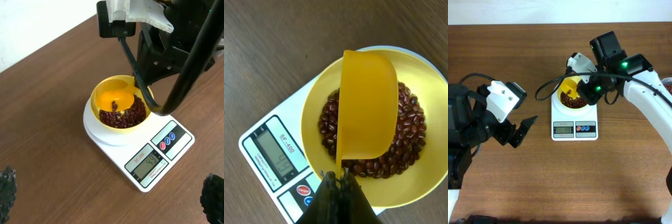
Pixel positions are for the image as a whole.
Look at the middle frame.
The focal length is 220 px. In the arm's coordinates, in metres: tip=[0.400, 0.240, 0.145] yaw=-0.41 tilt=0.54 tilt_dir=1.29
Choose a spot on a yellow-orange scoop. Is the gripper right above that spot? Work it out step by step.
Yellow-orange scoop: at (365, 104)
Spot straight below the gripper: (351, 154)
Gap right in the picture: about 0.011 m
Gap up in the picture: about 0.035 m
Picture right, in the arm's axes = (cos(yaw), sin(yaw)) = (cos(-0.41), sin(-0.41)) = (0.917, -0.399)
Picture up, in the arm's axes = (-sin(yaw), cos(yaw)) = (0.399, 0.917)
Move = gap right * picture right + gap up * picture up = 0.011 * (0.917, -0.399) + 0.035 * (0.399, 0.917) = (0.024, 0.028) m
Goal = tip + move = (0.400, 0.240) + (0.024, 0.028) = (0.424, 0.268) m
Distance to move = sqrt(0.024^2 + 0.028^2) = 0.037 m
Lined up (within 0.02 m)? 0.037 >= 0.02, so no
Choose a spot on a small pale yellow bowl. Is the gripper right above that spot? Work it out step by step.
Small pale yellow bowl: at (444, 128)
Spot straight below the gripper: (351, 154)
Gap right in the picture: about 0.074 m
Gap up in the picture: about 0.023 m
Picture right, in the arm's axes = (cos(yaw), sin(yaw)) = (cos(-0.41), sin(-0.41)) = (0.917, -0.399)
Picture up, in the arm's axes = (-sin(yaw), cos(yaw)) = (0.399, 0.917)
Move = gap right * picture right + gap up * picture up = 0.074 * (0.917, -0.399) + 0.023 * (0.399, 0.917) = (0.077, -0.008) m
Goal = tip + move = (0.400, 0.240) + (0.077, -0.008) = (0.477, 0.232) m
Distance to move = sqrt(0.077^2 + (-0.008)^2) = 0.077 m
Lined up (within 0.02 m)? 0.077 >= 0.02, so no
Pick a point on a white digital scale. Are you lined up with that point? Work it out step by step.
White digital scale: at (275, 150)
Spot straight below the gripper: (351, 154)
Gap right in the picture: about -0.084 m
Gap up in the picture: about -0.002 m
Picture right, in the arm's axes = (cos(yaw), sin(yaw)) = (cos(-0.41), sin(-0.41)) = (0.917, -0.399)
Picture up, in the arm's axes = (-sin(yaw), cos(yaw)) = (0.399, 0.917)
Move = gap right * picture right + gap up * picture up = -0.084 * (0.917, -0.399) + (-0.002) * (0.399, 0.917) = (-0.078, 0.032) m
Goal = tip + move = (0.400, 0.240) + (-0.078, 0.032) = (0.322, 0.272) m
Distance to move = sqrt((-0.078)^2 + 0.032^2) = 0.084 m
Lined up (within 0.02 m)? 0.084 >= 0.02, so no
